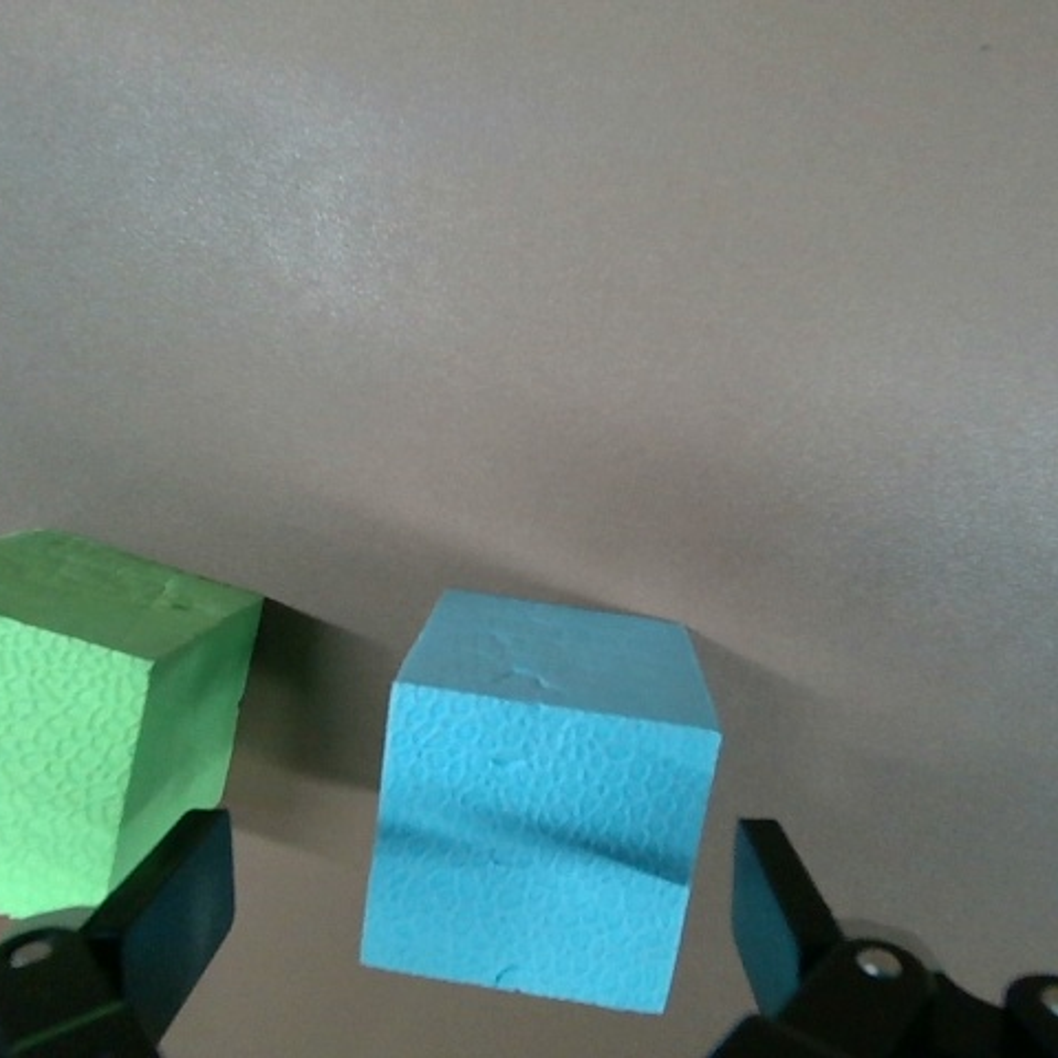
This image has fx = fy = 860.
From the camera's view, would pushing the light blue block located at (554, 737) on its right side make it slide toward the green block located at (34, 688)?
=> yes
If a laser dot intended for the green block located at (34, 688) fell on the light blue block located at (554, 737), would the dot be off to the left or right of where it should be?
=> right
